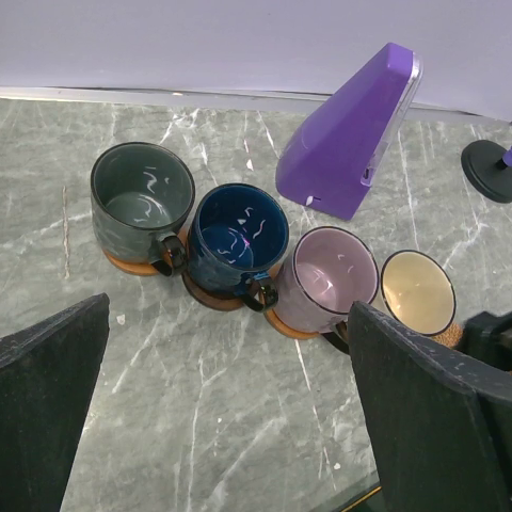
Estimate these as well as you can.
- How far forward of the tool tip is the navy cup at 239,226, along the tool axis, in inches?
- 8.8 inches in the pointing direction.
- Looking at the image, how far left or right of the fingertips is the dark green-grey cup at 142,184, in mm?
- 99 millimetres left to line up with the dark green-grey cup at 142,184.
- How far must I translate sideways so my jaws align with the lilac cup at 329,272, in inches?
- About 3.8 inches right.
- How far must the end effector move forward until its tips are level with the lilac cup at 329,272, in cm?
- Approx. 19.7 centimetres.
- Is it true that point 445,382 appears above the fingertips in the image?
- No.
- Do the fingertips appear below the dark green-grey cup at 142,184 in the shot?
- Yes.
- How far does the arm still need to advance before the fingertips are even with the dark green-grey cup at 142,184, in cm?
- Roughly 24.1 centimetres ahead of the tips.
